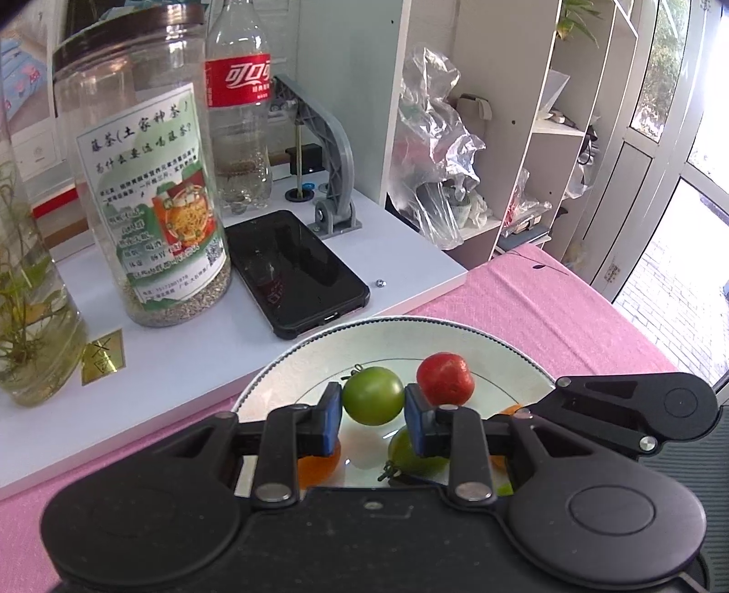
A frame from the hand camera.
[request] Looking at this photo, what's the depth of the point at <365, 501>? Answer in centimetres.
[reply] It's roughly 5.7 centimetres from the lens.
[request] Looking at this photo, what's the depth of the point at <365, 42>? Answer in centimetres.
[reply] It's roughly 26.2 centimetres from the lens.
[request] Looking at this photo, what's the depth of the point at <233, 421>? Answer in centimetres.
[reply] It's roughly 8.9 centimetres from the lens.
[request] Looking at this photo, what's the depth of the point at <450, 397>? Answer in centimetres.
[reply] It's roughly 17.7 centimetres from the lens.
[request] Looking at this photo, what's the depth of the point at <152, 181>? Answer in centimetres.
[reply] It's roughly 14.0 centimetres from the lens.
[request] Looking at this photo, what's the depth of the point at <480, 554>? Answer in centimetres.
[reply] It's roughly 4.4 centimetres from the lens.
